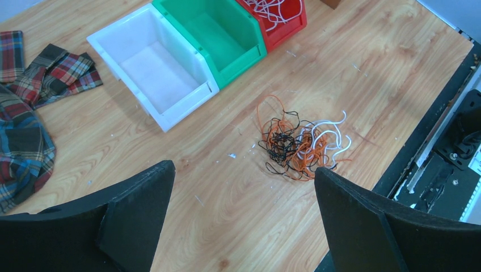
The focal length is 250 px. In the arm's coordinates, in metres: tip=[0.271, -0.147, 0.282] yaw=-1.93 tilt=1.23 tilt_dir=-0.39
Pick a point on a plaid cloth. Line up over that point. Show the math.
Plaid cloth: at (60, 75)
Where the gripper would land: (228, 205)
Error right in the image: about -0.298 m
Error up in the image: about 0.204 m
Image right, in the arm's axes = (cos(yaw), sin(yaw)) = (cos(-1.93), sin(-1.93)) = (-0.352, -0.936)
Image up, in the arm's axes = (-sin(yaw), cos(yaw)) = (0.936, -0.352)
Move = error right * image right + error up * image up = -0.298 * (-0.352, -0.936) + 0.204 * (0.936, -0.352) = (0.296, 0.207) m
Target = tip + move = (0.271, -0.147) + (0.296, 0.207) = (0.567, 0.060) m
Length of the move = sqrt(0.296^2 + 0.207^2) = 0.361 m
Already lined up (within 0.02 m)? 0.361 >= 0.02, so no
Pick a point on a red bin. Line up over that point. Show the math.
Red bin: at (276, 36)
Where the gripper would land: (228, 205)
Error right in the image: about 0.076 m
Error up in the image: about 0.313 m
Image right, in the arm's axes = (cos(yaw), sin(yaw)) = (cos(-1.93), sin(-1.93)) = (-0.352, -0.936)
Image up, in the arm's axes = (-sin(yaw), cos(yaw)) = (0.936, -0.352)
Move = error right * image right + error up * image up = 0.076 * (-0.352, -0.936) + 0.313 * (0.936, -0.352) = (0.266, -0.181) m
Target = tip + move = (0.271, -0.147) + (0.266, -0.181) = (0.537, -0.328) m
Length of the move = sqrt(0.266^2 + (-0.181)^2) = 0.322 m
Already lined up (within 0.02 m)? 0.322 >= 0.02, so no
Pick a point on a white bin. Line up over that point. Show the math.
White bin: at (149, 55)
Where the gripper would land: (228, 205)
Error right in the image: about -0.164 m
Error up in the image: about 0.271 m
Image right, in the arm's axes = (cos(yaw), sin(yaw)) = (cos(-1.93), sin(-1.93)) = (-0.352, -0.936)
Image up, in the arm's axes = (-sin(yaw), cos(yaw)) = (0.936, -0.352)
Move = error right * image right + error up * image up = -0.164 * (-0.352, -0.936) + 0.271 * (0.936, -0.352) = (0.311, 0.058) m
Target = tip + move = (0.271, -0.147) + (0.311, 0.058) = (0.582, -0.089) m
Length of the move = sqrt(0.311^2 + 0.058^2) = 0.316 m
Already lined up (within 0.02 m)? 0.316 >= 0.02, so no
